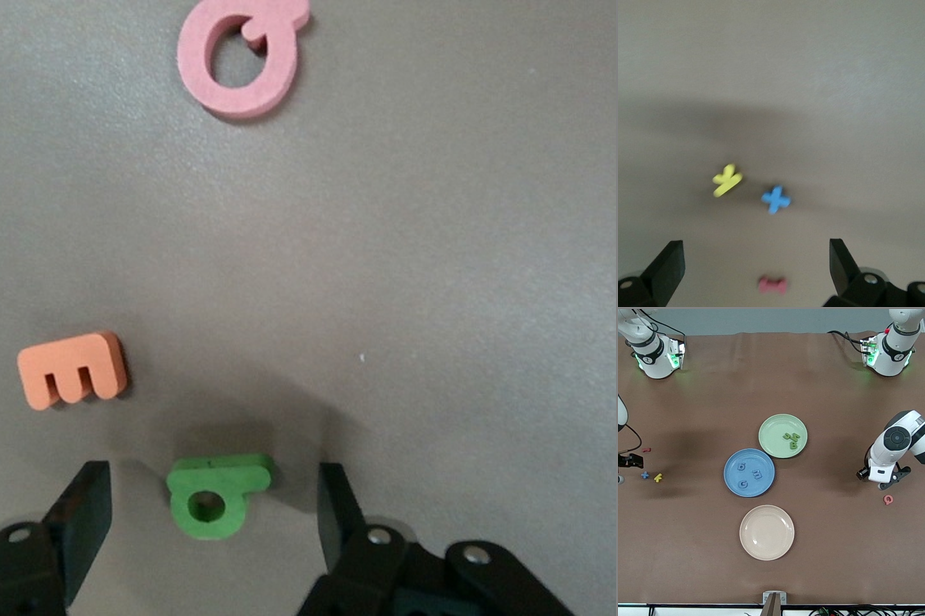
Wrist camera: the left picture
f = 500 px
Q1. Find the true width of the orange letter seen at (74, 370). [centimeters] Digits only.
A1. 2.0

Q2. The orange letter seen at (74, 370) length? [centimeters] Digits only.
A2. 3.4

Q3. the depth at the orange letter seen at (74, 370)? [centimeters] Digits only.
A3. 15.4

